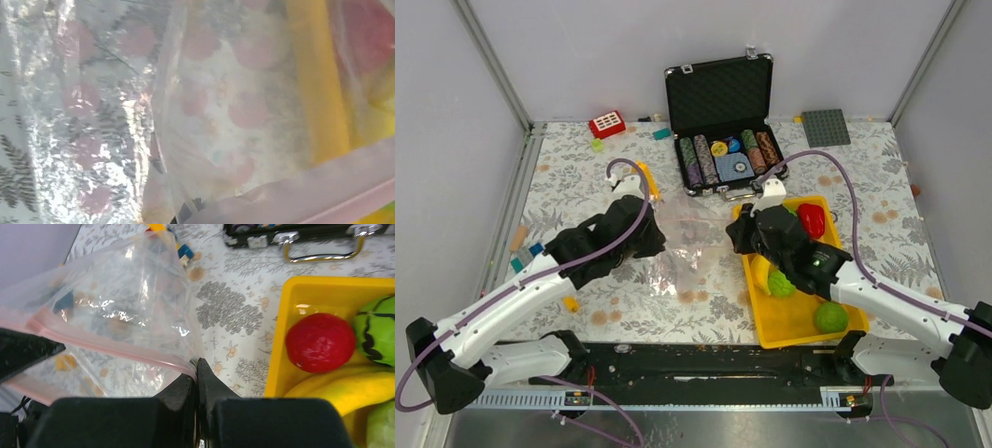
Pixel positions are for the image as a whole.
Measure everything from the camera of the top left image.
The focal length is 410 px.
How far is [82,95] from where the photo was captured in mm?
325

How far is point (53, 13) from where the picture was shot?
1.052 feet

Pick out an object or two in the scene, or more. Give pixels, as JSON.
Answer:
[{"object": "pinkish zipper", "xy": [334, 194]}]

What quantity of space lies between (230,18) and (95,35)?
124 millimetres

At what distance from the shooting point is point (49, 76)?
0.317m

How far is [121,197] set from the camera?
1.085ft

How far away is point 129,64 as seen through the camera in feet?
1.114

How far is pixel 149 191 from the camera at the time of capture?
1.113 ft

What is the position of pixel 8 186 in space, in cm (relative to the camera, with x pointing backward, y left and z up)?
(-30.1, 14.0, -5.5)

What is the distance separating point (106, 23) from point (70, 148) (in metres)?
0.102

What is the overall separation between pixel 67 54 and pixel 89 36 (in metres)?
0.022

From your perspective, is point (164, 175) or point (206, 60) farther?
point (164, 175)

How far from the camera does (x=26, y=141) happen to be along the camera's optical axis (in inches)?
12.12

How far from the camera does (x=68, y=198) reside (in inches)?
12.43

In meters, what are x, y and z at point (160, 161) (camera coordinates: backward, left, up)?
(-0.342, 0.031, -0.042)

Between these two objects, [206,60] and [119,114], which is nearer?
[206,60]

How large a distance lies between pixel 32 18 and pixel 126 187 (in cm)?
14.6
